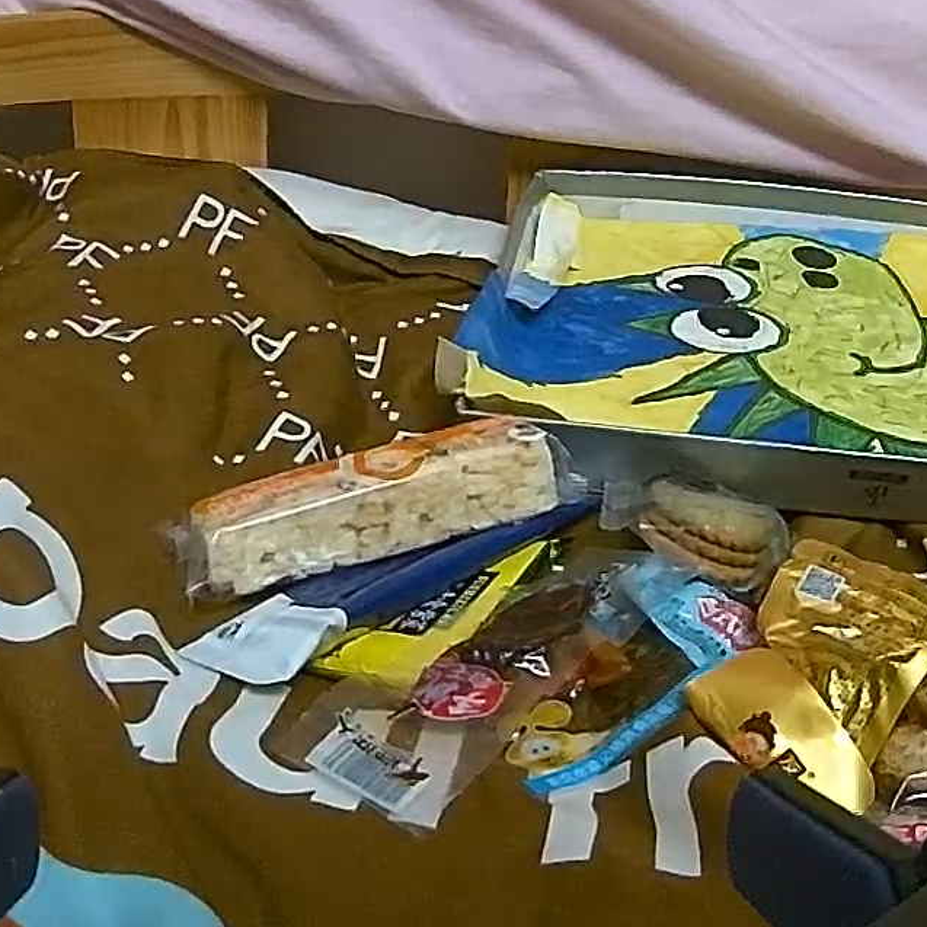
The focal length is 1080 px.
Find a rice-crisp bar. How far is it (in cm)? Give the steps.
Location: (376, 502)
Edge pixels: (180, 553), (556, 455)
Span in pixels = sqrt((556 - 180)^2 + (553 - 455)^2) = 389 px
Actual span: about 13.6 cm
Depth = focal length * actual span / span in pixels = 1080 * 13.6 / 389 = 37.8 cm
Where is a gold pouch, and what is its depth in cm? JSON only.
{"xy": [854, 629], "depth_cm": 32.8}
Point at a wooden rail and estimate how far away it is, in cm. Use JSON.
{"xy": [83, 89], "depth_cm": 59.5}
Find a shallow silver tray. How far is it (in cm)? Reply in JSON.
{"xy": [886, 480], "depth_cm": 38.8}
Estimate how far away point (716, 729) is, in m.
0.30
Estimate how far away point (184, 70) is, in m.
0.59
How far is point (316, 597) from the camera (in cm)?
35.5
